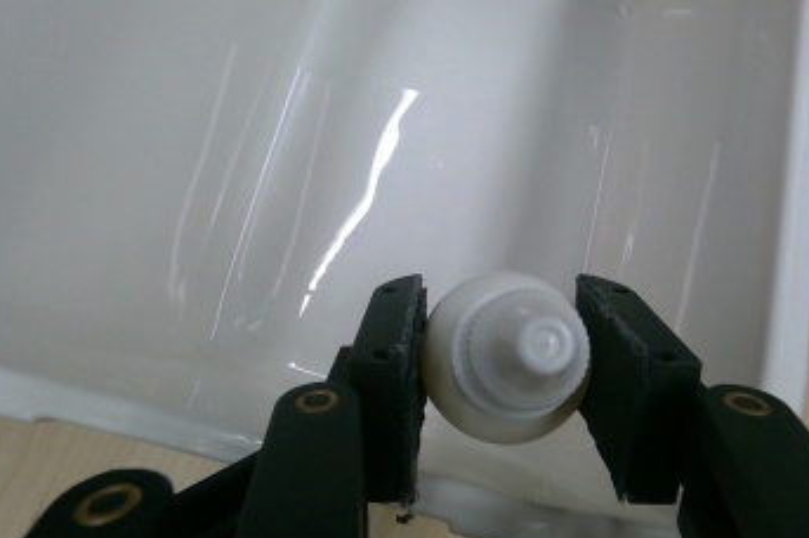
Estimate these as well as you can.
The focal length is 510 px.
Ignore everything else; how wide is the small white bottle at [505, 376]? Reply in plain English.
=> About 2.7 cm across.
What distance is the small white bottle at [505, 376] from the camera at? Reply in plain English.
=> About 8.1 cm from the camera.
